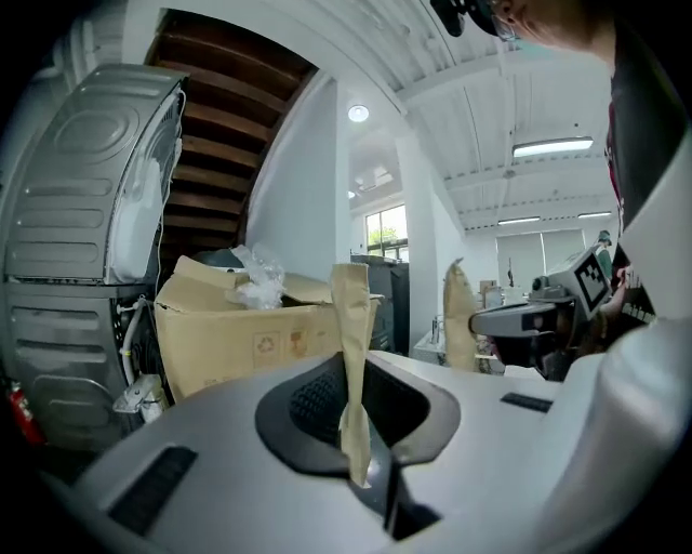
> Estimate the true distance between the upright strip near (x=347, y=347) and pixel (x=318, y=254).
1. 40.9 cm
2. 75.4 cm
2
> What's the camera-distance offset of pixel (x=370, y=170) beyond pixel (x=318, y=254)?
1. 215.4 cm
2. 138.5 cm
1
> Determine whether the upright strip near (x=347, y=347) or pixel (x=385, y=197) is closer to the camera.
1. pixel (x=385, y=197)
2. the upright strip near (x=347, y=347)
2
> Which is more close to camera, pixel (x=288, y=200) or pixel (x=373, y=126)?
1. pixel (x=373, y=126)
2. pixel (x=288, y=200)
2
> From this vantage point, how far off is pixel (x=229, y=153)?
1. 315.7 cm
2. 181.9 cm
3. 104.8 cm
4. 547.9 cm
3
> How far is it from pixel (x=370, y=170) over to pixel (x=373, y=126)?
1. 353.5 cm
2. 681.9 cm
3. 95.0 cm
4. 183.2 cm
3
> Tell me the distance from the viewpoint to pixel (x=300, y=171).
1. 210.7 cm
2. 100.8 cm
2
